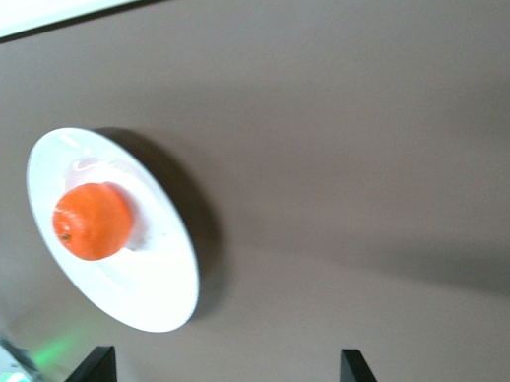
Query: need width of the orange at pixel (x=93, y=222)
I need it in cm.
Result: 6.5
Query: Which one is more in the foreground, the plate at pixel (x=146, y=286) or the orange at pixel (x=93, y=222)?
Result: orange
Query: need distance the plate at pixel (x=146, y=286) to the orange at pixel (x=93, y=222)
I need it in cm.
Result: 9.4
